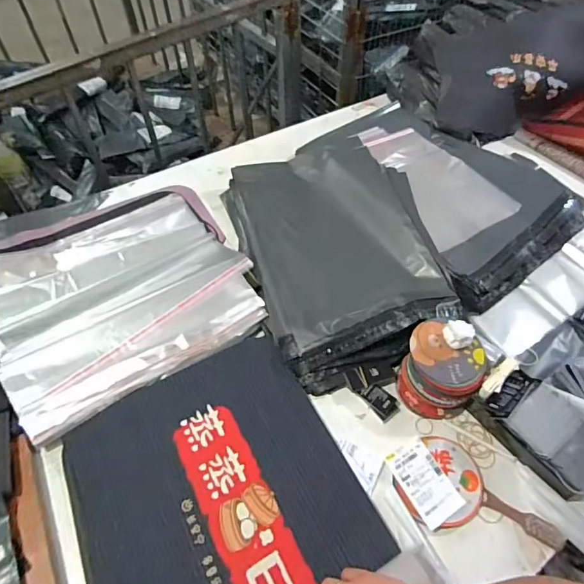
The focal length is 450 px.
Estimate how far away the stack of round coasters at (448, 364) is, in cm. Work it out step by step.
Edges: (441, 320), (441, 419)
True size: about 18.8 cm
Size in the image = 419 - 320 = 99 px
Distance from the camera = focal length * true size / size in the image = 450 * 18.8 / 99 = 85.5 cm
